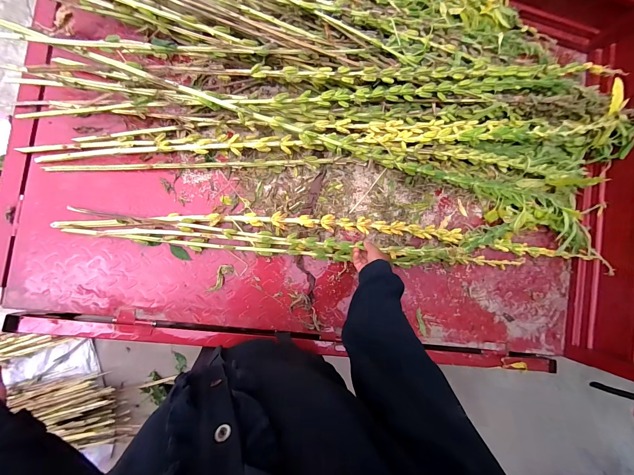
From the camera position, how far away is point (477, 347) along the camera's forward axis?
0.811 meters

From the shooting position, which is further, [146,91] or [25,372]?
[25,372]

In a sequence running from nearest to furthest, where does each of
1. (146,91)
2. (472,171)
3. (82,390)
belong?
(146,91)
(472,171)
(82,390)

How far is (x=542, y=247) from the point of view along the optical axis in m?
0.863

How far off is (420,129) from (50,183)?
2.786ft

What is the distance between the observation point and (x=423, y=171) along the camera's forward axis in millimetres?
687

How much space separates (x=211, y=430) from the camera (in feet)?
0.823

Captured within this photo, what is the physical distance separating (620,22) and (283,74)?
1003mm

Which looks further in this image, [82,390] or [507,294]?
[82,390]

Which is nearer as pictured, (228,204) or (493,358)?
(228,204)

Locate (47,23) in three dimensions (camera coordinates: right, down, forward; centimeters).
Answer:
(-60.6, -48.3, 65.0)

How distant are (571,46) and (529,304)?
2.749 feet

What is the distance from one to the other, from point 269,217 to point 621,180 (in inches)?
37.66

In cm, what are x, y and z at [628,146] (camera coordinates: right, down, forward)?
(84.6, -24.8, 78.3)

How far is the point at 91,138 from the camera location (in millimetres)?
653

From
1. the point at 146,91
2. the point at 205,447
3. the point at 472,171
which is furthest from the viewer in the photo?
the point at 472,171

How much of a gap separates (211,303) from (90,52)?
55.2 centimetres

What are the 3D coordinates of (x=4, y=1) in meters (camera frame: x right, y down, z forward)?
(-1.250, -0.945, 1.155)

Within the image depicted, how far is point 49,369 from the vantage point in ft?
3.588

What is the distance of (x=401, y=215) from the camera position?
777 mm

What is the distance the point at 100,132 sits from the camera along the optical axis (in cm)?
66.0

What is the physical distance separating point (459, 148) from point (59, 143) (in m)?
0.922

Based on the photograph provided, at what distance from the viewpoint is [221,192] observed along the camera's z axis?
703mm
